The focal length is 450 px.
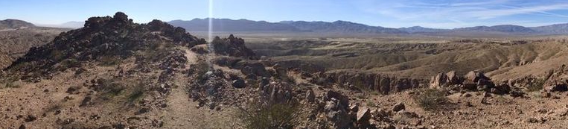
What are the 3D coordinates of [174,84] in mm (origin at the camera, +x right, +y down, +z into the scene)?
(-5226, 955, 21196)

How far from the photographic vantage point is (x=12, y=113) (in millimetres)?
16484

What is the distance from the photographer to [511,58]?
7570cm

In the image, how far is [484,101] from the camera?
1874cm

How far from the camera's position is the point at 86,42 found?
104 ft

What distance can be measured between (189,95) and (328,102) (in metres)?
7.43

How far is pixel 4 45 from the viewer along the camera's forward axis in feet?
249

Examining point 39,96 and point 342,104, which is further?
point 39,96

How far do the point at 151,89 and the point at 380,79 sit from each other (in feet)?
137

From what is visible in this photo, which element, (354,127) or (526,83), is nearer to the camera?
(354,127)

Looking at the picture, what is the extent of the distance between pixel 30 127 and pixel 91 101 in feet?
12.9

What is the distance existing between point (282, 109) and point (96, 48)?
20.0 meters

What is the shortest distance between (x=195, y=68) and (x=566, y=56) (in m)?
47.5

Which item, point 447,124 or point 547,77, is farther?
point 547,77

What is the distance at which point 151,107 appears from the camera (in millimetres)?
17742

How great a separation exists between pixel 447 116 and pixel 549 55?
64535 mm

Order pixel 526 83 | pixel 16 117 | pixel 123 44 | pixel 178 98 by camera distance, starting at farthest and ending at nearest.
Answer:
pixel 123 44
pixel 526 83
pixel 178 98
pixel 16 117

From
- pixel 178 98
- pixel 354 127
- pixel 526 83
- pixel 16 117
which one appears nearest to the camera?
pixel 354 127

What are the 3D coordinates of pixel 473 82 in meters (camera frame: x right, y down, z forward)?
(8.72, 0.82, 21.30)

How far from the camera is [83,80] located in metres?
23.2

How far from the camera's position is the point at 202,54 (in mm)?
28823

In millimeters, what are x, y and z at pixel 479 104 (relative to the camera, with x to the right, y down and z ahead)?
(7762, 1597, 18414)

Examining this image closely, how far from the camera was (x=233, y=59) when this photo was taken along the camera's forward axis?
86.9ft
